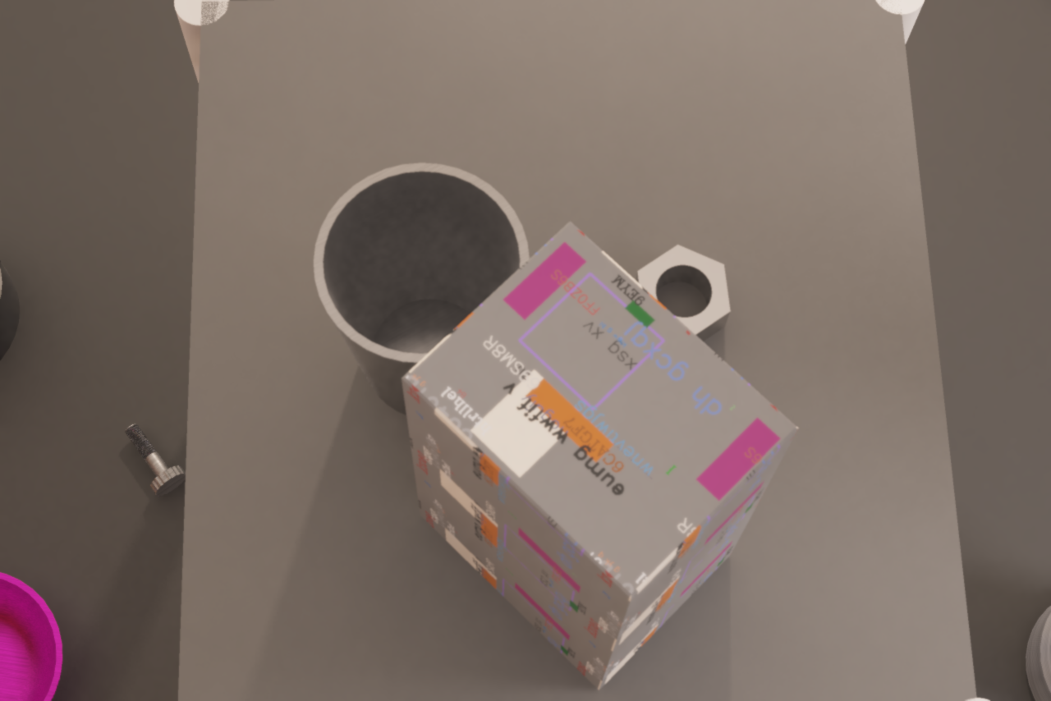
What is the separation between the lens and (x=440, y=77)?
0.725 m

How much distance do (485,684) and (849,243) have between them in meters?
0.217

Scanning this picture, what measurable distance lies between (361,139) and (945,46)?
1.605 feet

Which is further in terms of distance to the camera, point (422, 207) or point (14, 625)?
point (14, 625)

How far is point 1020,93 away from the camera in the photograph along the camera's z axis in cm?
107.3

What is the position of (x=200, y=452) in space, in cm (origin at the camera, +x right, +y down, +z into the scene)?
(-11.8, 3.7, 67.3)

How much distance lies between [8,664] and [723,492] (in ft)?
1.822

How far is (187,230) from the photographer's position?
1035 mm

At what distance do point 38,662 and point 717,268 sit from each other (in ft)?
1.496

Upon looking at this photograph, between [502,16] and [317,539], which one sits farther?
[502,16]

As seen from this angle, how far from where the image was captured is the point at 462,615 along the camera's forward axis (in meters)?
0.655

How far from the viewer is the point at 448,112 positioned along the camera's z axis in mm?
720

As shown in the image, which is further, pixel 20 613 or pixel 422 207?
pixel 20 613

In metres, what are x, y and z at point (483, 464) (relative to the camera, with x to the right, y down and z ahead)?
(-0.012, 0.032, 0.520)

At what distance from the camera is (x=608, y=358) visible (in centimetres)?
52.3

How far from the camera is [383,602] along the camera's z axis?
2.151 feet

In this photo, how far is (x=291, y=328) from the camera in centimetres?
68.9
